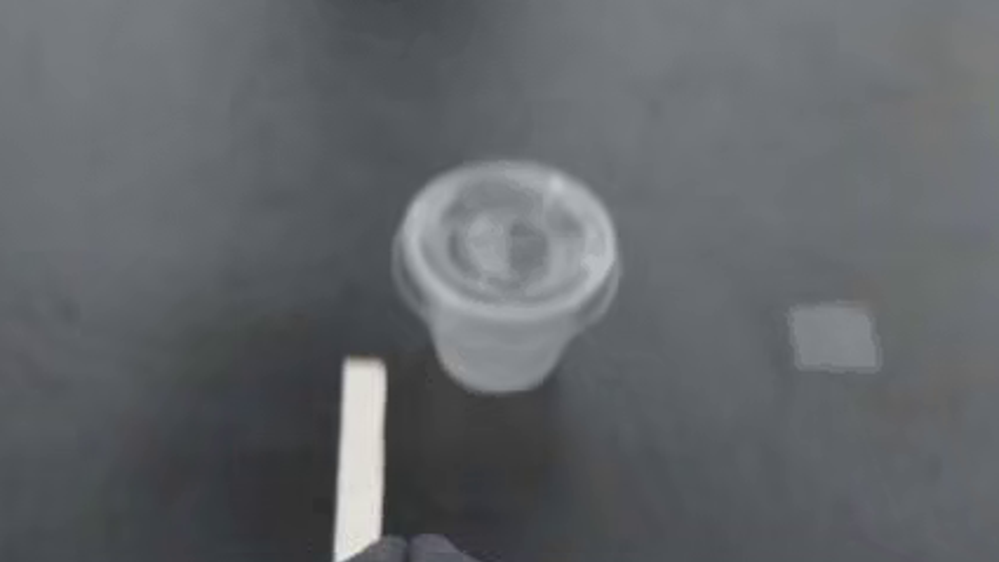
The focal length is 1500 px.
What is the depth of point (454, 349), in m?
0.31
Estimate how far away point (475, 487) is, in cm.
31.2
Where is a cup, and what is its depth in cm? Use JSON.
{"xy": [506, 245], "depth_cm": 30.6}
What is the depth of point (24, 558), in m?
0.30
